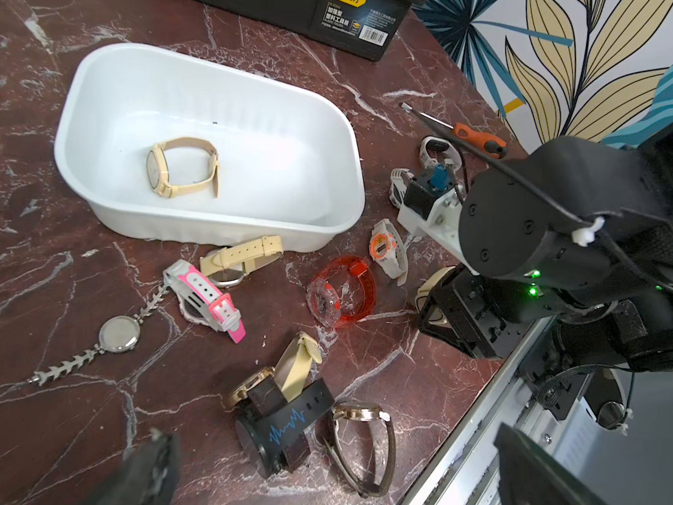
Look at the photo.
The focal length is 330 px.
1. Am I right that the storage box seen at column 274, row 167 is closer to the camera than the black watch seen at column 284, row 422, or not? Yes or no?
No.
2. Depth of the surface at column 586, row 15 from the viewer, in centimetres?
~54 cm.
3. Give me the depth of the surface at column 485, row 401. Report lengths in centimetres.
~36 cm.
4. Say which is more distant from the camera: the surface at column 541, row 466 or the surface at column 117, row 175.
The surface at column 117, row 175.
